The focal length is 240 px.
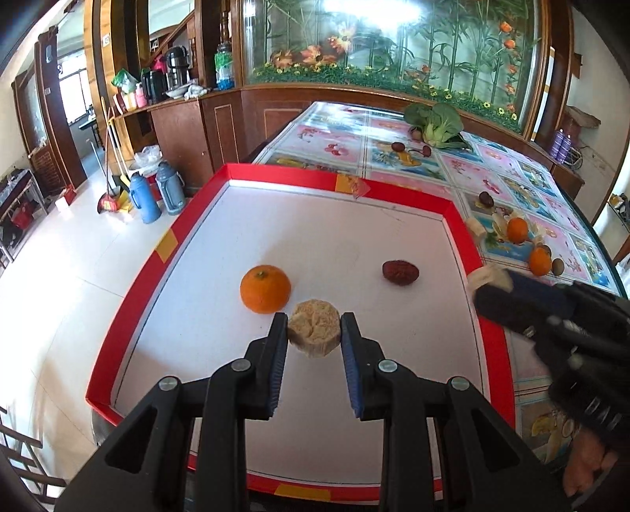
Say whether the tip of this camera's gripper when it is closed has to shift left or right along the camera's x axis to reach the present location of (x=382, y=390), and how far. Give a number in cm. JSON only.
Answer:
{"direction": "right", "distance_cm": 2.3}

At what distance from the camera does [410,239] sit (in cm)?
22.6

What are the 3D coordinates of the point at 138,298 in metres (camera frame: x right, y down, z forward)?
(-0.126, 0.028, 0.140)

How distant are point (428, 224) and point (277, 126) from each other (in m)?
1.319

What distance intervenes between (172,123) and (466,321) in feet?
5.441

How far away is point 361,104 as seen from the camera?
1098 millimetres

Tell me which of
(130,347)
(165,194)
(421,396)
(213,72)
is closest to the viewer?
(421,396)

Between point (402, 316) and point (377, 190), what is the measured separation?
0.464 ft

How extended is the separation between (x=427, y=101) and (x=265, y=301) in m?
1.400

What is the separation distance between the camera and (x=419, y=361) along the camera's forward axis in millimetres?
143

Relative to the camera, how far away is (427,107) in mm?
387

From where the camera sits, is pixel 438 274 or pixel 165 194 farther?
pixel 165 194

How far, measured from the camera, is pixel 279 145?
0.353 meters

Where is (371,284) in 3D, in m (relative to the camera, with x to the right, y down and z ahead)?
(0.046, 0.019, 0.184)

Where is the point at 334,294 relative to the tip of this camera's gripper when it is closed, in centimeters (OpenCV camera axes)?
(1.6, -0.9, 4.5)

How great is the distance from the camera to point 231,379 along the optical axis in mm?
70

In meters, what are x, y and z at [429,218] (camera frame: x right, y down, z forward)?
(0.133, -0.047, 0.251)

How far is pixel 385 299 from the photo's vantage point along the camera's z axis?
0.175 m

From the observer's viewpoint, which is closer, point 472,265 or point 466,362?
point 466,362

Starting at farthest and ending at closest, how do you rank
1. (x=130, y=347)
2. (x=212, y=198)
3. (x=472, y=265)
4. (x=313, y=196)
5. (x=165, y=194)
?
1. (x=165, y=194)
2. (x=313, y=196)
3. (x=212, y=198)
4. (x=472, y=265)
5. (x=130, y=347)

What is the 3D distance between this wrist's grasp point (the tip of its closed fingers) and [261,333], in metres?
0.041

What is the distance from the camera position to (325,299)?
6.78 inches

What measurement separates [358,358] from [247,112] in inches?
60.15

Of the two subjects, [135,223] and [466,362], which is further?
[135,223]

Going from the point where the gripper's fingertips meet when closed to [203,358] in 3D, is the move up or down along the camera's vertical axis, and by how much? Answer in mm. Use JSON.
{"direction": "down", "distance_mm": 29}

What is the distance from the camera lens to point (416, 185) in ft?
1.008

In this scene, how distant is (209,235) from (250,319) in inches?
3.75
